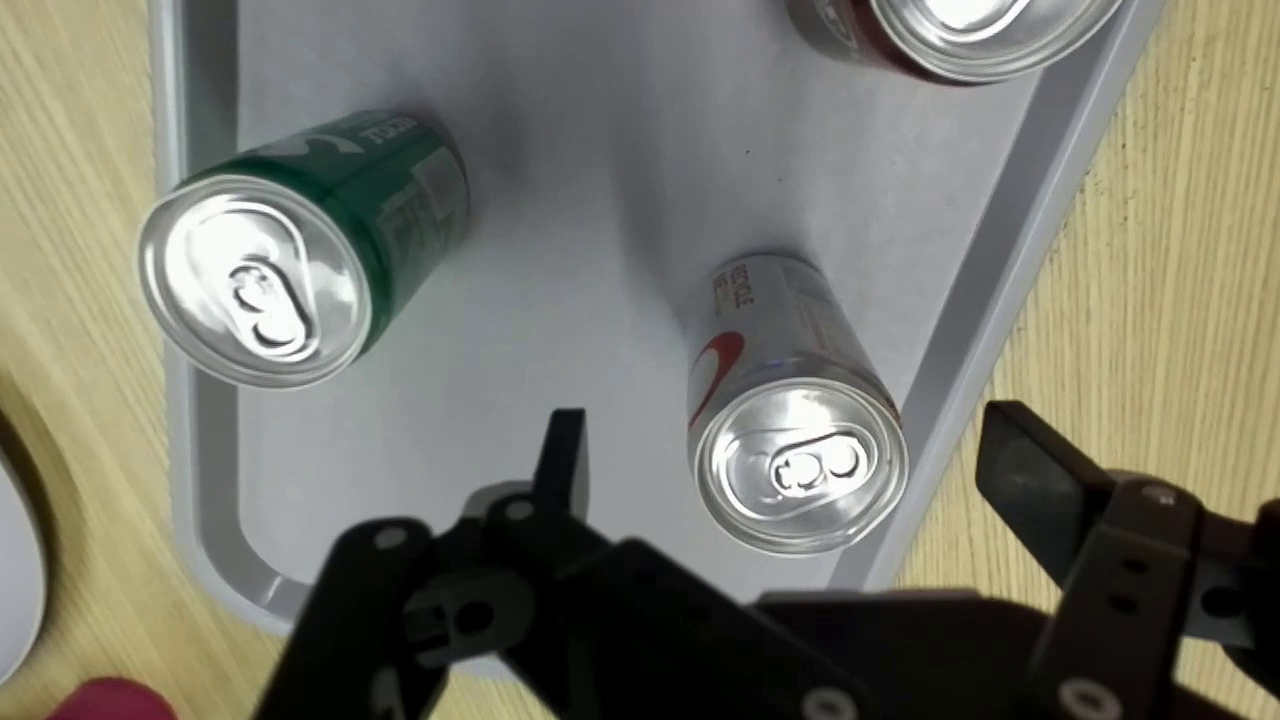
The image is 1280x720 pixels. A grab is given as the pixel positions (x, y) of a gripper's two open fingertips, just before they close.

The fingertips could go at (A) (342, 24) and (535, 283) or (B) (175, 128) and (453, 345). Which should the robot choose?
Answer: B

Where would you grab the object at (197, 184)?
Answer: [[206, 123], [398, 363]]

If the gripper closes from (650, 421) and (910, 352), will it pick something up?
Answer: Yes

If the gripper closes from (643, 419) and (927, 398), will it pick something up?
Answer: Yes

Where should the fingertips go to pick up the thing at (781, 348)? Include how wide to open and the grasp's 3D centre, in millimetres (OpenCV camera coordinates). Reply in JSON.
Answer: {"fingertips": [[657, 444], [916, 376]], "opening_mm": 77, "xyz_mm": [40, 18, 213]}

